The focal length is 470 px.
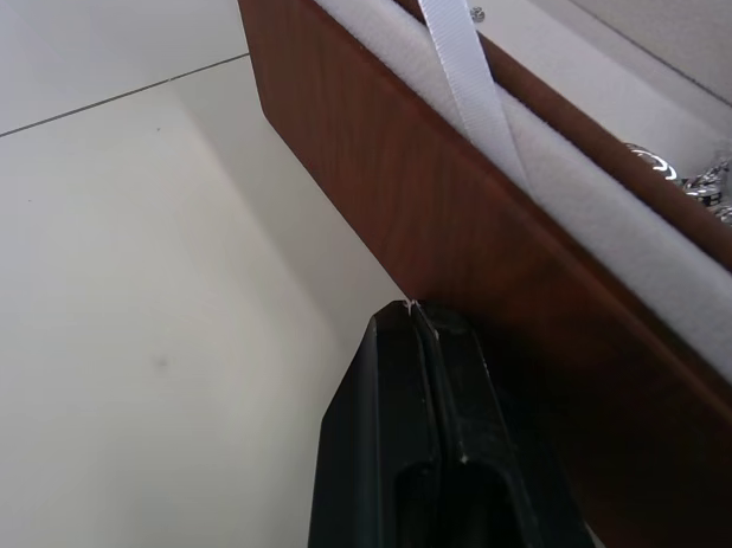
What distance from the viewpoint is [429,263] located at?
0.283 feet

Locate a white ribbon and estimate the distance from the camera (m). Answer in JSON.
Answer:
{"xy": [464, 59], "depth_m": 0.060}

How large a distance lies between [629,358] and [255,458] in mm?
74

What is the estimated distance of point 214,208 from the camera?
0.440ft

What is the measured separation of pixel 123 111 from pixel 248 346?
102mm

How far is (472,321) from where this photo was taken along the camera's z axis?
0.082 m

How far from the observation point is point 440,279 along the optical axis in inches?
3.36

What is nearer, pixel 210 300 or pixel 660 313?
pixel 660 313

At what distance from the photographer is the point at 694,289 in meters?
0.052

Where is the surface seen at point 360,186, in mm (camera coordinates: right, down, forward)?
(-1, -18, 97)

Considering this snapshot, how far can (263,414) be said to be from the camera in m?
0.102

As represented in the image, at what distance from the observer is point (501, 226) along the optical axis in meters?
0.064

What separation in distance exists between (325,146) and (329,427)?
6.6 centimetres

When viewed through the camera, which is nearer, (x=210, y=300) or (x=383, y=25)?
(x=383, y=25)

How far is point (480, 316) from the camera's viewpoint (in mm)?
79

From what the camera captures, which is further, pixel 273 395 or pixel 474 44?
pixel 273 395

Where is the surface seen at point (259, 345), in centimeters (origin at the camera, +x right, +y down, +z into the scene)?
(-2.5, 1.7, 11.1)

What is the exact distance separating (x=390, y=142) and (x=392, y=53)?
0.046 ft
